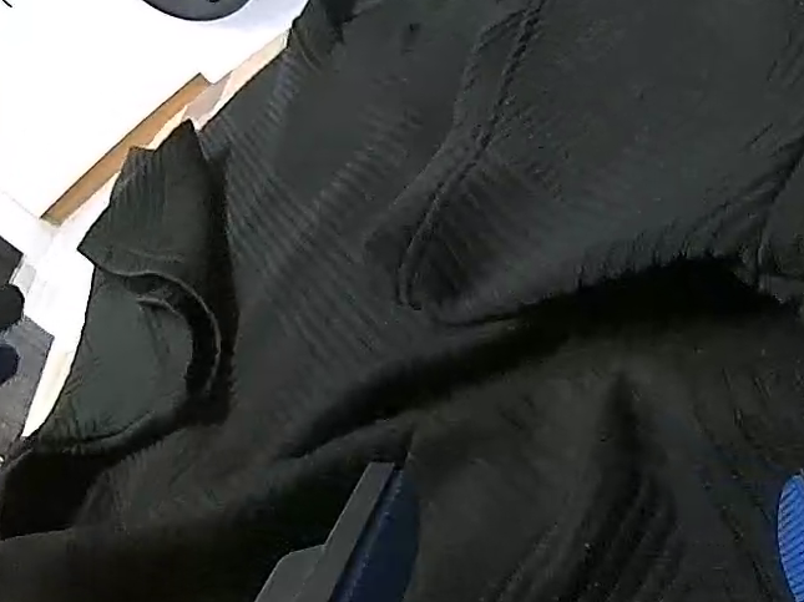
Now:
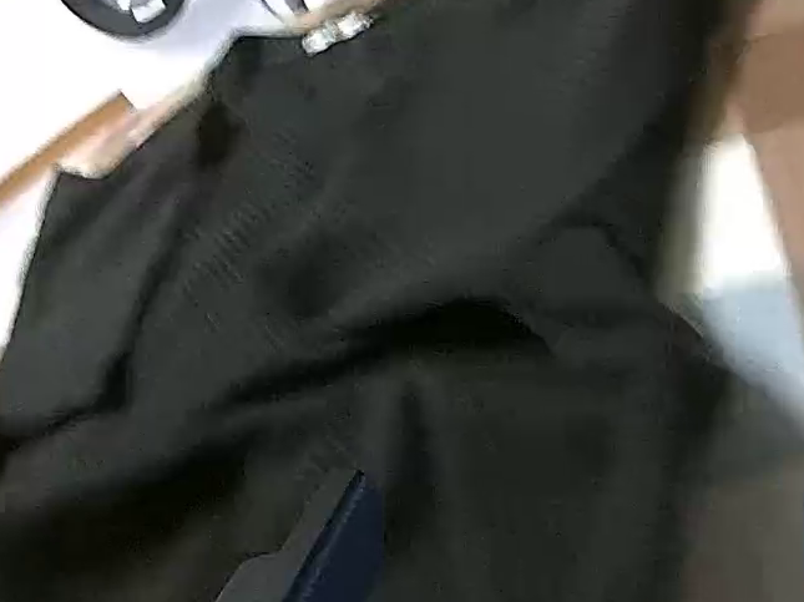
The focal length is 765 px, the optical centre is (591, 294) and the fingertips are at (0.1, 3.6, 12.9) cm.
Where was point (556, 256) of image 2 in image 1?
[795, 201]
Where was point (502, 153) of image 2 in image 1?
[679, 79]
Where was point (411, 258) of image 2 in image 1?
[581, 214]
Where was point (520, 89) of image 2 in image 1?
[684, 4]
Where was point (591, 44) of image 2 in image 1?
out of view
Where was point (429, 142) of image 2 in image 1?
[576, 74]
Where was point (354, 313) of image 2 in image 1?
[513, 288]
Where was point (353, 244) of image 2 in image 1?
[498, 202]
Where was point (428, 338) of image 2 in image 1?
[623, 317]
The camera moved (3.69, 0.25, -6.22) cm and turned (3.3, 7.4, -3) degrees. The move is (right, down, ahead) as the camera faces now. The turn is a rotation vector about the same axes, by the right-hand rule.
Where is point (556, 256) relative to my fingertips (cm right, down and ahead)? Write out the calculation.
Match in image 1: (795, 201)
Lens distortion: small
With the camera's turn undone = (795, 201) rotated by (-3.3, -7.4, 3) degrees = (695, 255)
Disparity in x = 695 - 556 = 139 px
Pixels from centre = 695 - 591 = 104 px
Depth = (focal length * move right - pixels from centre * move ahead) / disparity = (765 * 3.69 - 104 * (-6.22)) / 139 = (2822.85 - (-646.88)) / 139 = 3469.73 / 139 = 25.0 cm
Right of the camera = (x - centre x) * depth / focal length = (556 - 591) * 25.0 / 765 = -1.1 cm
Down from the camera = (y - centre y) * depth / focal length = (256 - 294) * 25.0 / 765 = -1.2 cm
Offset = (right, down, depth) - fingertips = (-1.1, -1.2, 25.0) - (0.1, 3.6, 12.9) = (-1.2, -4.8, 12.1) cm
Between the fingers? no
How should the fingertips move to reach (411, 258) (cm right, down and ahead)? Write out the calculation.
Match in image 1: (581, 214)
Lens distortion: small
With the camera's turn undone = (581, 214) rotated by (-3.3, -7.4, 3) degrees = (485, 255)
Disparity in x = 485 - 411 = 74 px
Pixels from centre = 485 - 591 = -106 px
Depth = (focal length * move right - pixels from centre * move ahead) / disparity = (765 * 3.69 - (-106) * (-6.22)) / 74 = (2822.85 - 659.32) / 74 = 2163.53 / 74 = 29.2 cm
Right of the camera = (x - centre x) * depth / focal length = (411 - 591) * 29.2 / 765 = -6.9 cm
Down from the camera = (y - centre y) * depth / focal length = (258 - 294) * 29.2 / 765 = -1.4 cm
Offset = (right, down, depth) - fingertips = (-6.9, -1.4, 29.2) - (0.1, 3.6, 12.9) = (-7.0, -5.0, 16.3) cm
Between the fingers? no
